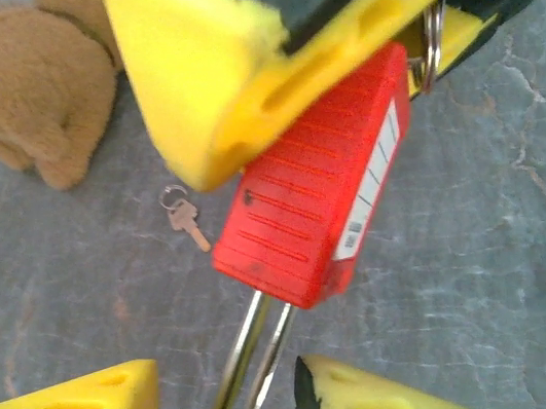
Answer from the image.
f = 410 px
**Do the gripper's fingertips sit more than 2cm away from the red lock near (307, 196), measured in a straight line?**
yep

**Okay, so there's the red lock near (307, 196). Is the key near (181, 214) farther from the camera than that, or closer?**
farther

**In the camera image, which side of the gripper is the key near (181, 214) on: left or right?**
left

